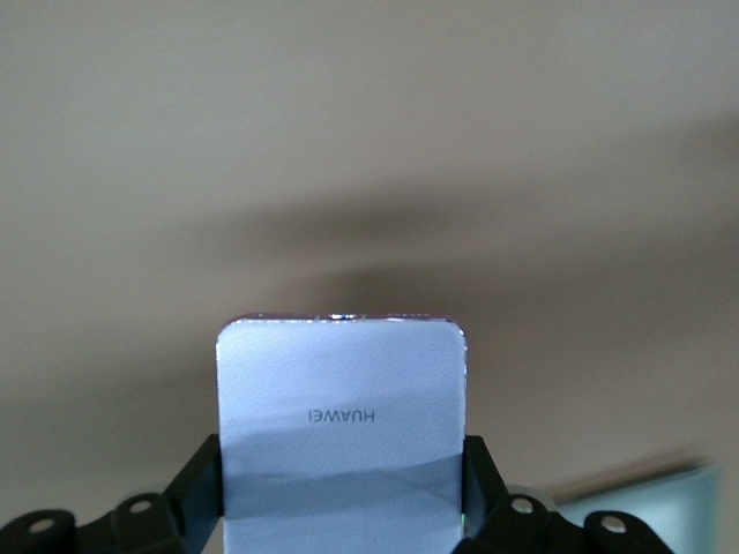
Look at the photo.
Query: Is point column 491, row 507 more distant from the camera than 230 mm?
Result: no
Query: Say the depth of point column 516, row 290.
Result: 297 mm
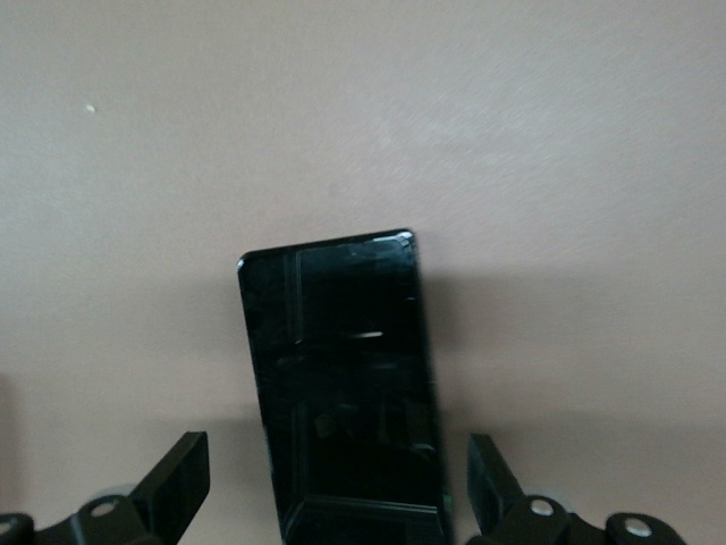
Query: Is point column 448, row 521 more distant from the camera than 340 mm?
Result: no
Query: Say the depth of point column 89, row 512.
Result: 102 mm
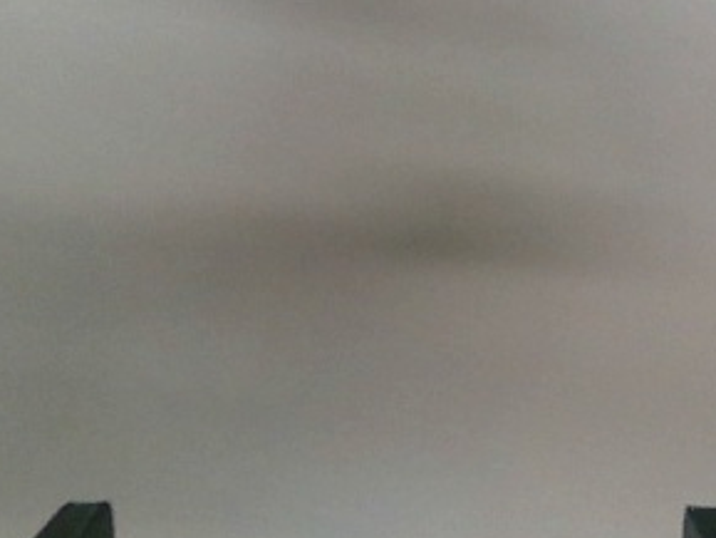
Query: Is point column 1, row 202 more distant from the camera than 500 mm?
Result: no
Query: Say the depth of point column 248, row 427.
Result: 389 mm
